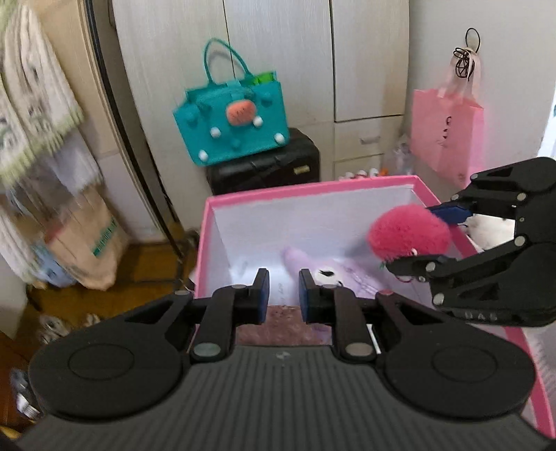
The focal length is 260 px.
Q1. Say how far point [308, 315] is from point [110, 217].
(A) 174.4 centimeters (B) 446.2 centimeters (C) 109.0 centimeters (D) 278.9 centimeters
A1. C

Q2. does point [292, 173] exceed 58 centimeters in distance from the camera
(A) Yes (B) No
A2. A

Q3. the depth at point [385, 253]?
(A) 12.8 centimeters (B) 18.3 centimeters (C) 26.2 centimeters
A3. B

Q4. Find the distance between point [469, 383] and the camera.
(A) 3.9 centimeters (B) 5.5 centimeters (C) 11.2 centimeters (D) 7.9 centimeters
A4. A

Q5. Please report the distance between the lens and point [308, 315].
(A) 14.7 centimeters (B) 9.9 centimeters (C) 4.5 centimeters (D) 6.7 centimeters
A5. B

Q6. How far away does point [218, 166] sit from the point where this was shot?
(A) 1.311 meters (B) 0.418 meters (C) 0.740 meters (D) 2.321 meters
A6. C

